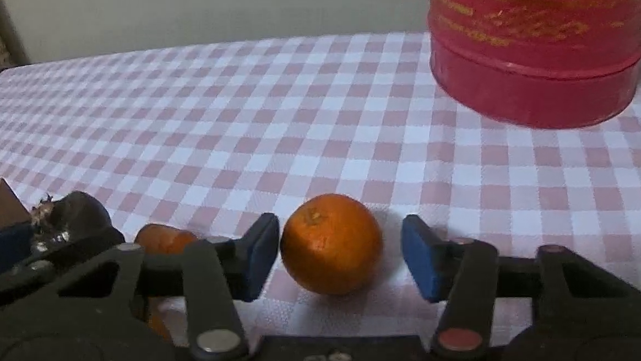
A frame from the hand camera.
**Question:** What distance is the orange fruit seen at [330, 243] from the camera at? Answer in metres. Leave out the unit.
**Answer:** 0.148

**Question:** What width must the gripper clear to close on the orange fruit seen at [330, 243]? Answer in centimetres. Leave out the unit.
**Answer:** 3.9

